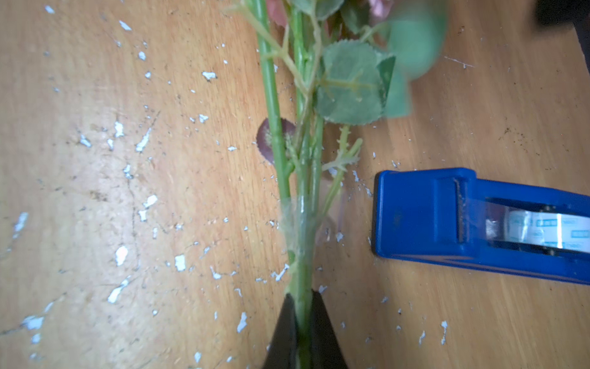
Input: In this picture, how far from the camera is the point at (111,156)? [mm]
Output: The point at (111,156) lies at roughly 124 mm from the camera.
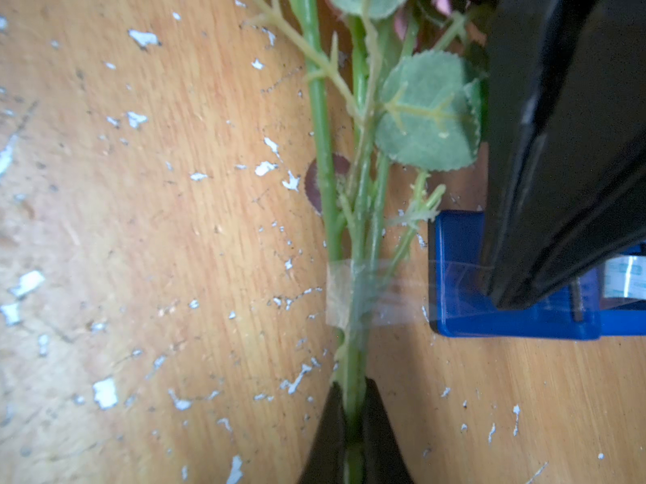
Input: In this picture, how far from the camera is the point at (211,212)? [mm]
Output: The point at (211,212) lies at roughly 108 mm from the camera.
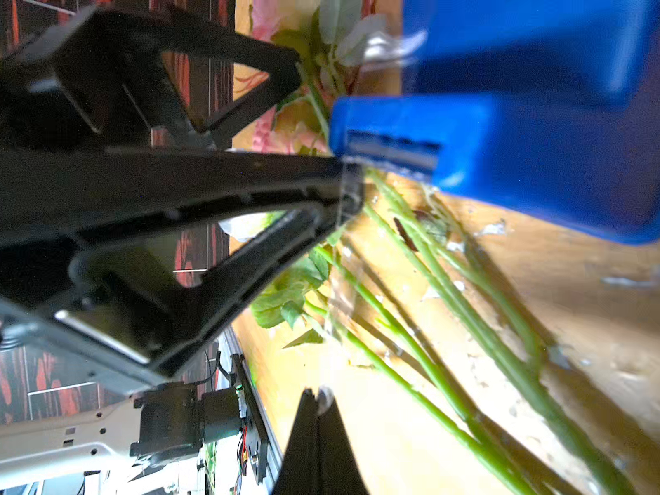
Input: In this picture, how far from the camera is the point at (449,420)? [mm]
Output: The point at (449,420) lies at roughly 116 mm from the camera.
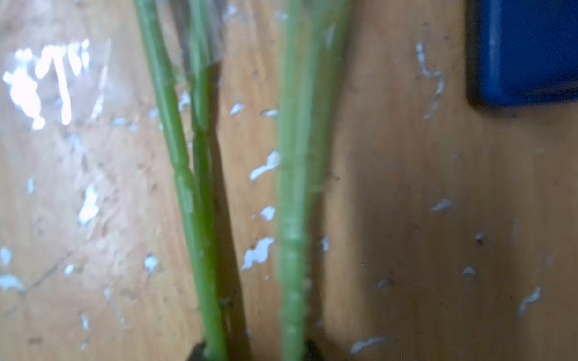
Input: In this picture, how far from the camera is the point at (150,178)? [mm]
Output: The point at (150,178) lies at roughly 84 mm from the camera.
